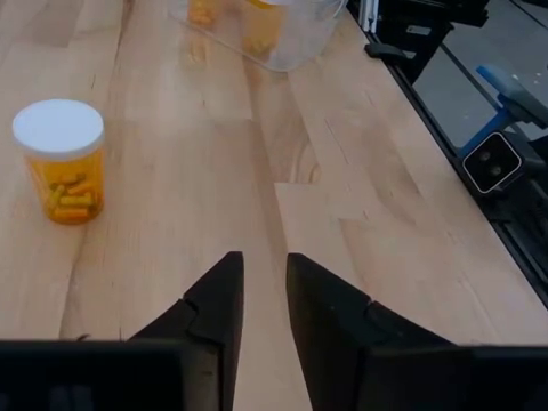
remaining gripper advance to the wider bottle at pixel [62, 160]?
9.3 cm

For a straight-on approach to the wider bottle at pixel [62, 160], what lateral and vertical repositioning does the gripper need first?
left by 10.2 cm, then up by 1.3 cm

